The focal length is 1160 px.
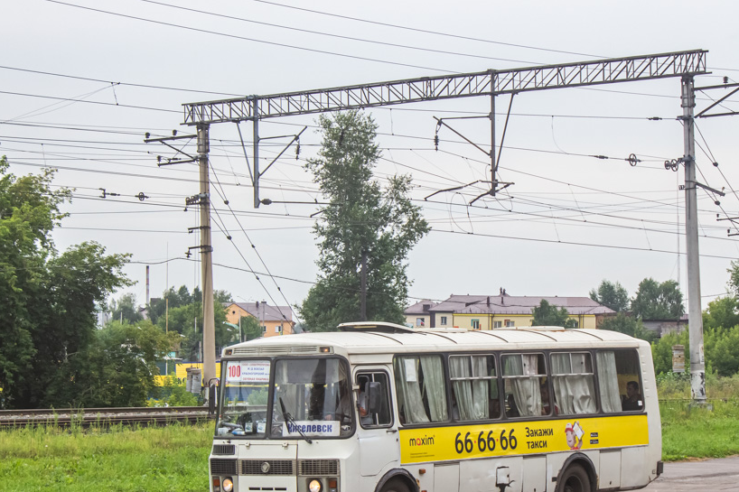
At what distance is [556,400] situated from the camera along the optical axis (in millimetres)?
16725

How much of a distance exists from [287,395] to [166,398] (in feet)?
151

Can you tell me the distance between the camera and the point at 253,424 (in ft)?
47.1

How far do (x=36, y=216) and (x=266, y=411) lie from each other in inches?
1695

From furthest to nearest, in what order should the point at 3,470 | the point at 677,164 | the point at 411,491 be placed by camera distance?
the point at 677,164
the point at 3,470
the point at 411,491

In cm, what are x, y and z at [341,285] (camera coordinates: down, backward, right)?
(250, -7287, -179)

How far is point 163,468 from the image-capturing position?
2381cm

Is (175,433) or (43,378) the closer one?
(175,433)

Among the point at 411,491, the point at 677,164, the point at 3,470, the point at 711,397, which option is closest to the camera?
the point at 411,491

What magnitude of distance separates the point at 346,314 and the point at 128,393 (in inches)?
805

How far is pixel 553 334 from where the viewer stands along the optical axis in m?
17.4

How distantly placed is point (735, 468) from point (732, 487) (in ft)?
16.0

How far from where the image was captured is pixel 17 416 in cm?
3577

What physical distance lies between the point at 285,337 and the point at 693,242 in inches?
889

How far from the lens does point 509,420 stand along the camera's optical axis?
1599cm

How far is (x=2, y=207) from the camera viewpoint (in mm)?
54912

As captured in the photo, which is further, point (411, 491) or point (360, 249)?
point (360, 249)

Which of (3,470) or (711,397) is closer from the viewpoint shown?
(3,470)

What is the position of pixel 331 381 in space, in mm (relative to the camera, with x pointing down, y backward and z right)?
(1668, -14222, -472)

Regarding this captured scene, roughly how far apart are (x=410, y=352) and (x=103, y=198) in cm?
2748

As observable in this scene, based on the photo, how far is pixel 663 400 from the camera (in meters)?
39.5

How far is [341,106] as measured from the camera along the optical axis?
107ft

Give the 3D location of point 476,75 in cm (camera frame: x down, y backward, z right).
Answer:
(-457, -3111, 287)
